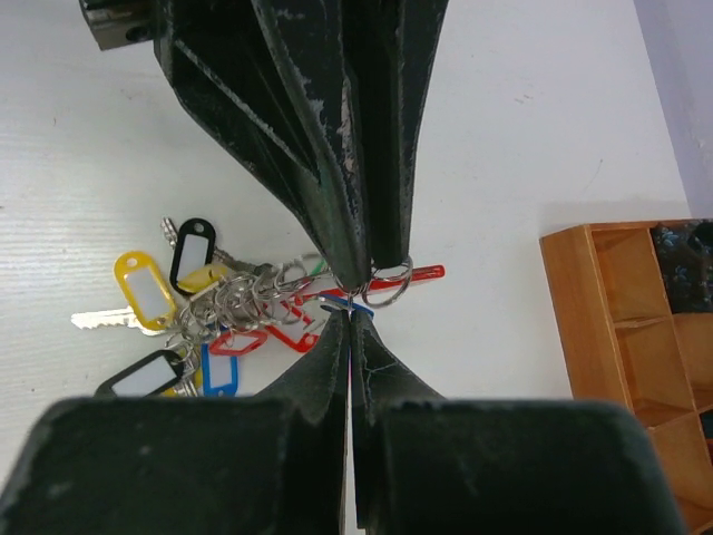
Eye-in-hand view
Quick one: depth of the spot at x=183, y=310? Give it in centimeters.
The spot at x=183, y=310 sits about 25.4 centimeters away.
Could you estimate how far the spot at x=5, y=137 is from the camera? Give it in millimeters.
That's 236 millimeters.
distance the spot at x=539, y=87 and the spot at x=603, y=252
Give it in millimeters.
179 millimeters or so.
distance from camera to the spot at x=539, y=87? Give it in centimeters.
Around 44.3 centimeters.
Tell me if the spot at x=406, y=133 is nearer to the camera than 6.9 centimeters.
no
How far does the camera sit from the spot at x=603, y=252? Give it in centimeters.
The camera is 42.6 centimeters from the spot at x=603, y=252.
